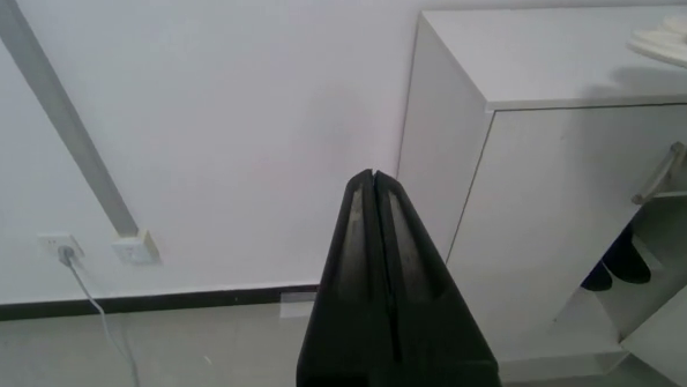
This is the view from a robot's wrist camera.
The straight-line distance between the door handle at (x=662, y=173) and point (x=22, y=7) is 34.4 in.
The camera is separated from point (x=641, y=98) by 14.5 in.
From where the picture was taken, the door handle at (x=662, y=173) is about 17.7 in away.
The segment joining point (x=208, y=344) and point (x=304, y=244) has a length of 15.6 in.
